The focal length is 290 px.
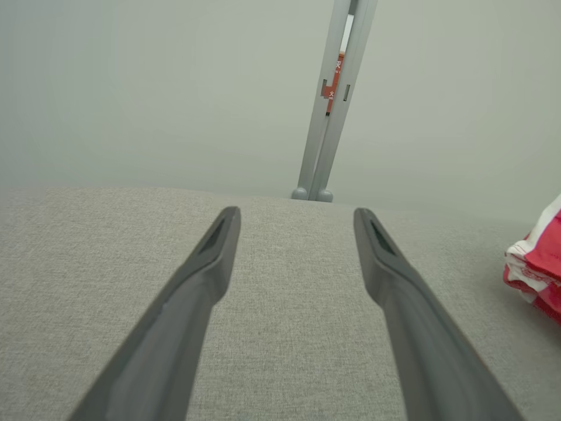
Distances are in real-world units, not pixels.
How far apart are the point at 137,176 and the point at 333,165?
478 millimetres

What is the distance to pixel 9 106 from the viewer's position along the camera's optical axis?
577 millimetres

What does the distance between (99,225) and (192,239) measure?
99mm

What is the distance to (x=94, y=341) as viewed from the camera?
7.62 inches

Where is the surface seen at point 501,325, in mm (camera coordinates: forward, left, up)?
(251, -201, -105)

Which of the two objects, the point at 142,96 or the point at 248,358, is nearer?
the point at 248,358

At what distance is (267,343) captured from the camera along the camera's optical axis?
209 millimetres

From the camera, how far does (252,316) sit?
22.7 cm

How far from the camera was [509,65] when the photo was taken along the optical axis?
606mm

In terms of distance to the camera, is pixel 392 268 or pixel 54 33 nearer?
pixel 392 268

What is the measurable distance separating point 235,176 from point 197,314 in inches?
25.53

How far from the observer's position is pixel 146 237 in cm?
29.2

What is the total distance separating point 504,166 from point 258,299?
2.720 ft

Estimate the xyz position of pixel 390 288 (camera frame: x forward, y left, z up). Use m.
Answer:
(0.076, -0.030, -0.021)

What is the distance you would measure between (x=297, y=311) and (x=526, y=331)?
21.2cm

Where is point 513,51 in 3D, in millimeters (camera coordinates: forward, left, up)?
(592, -523, 356)

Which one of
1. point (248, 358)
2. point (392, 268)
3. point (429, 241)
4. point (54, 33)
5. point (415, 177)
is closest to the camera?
point (392, 268)

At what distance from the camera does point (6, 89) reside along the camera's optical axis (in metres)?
0.559

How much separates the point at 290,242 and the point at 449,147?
0.604 meters

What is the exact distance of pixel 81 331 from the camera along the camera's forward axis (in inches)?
7.82

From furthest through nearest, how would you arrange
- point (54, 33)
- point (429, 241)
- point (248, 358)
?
point (54, 33), point (429, 241), point (248, 358)

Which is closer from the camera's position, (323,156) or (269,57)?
(269,57)

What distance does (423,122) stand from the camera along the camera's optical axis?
662 millimetres
